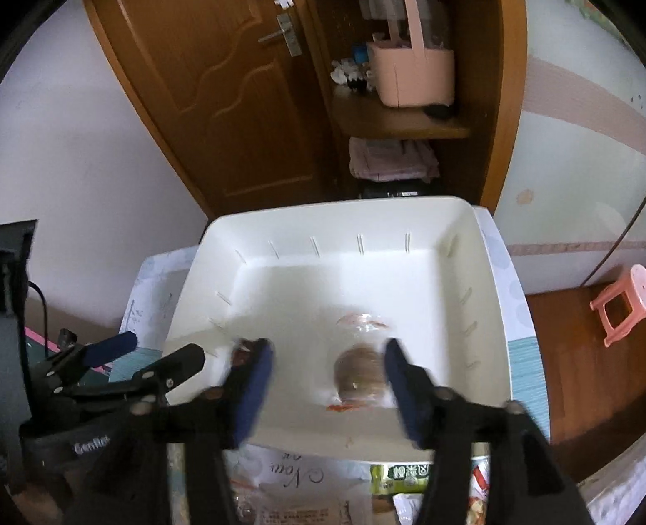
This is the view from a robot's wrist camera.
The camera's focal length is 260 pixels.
Camera-to-spot at (493, 247) range?
29.4 centimeters
Camera-to-green packet at (403, 476) range?
16.4 centimeters
Camera-to-spot at (248, 113) range?
95.0 centimeters
Camera-to-spot at (355, 342) range?
27.1 centimeters
Camera-to-spot at (190, 388) range?
24.0 centimeters
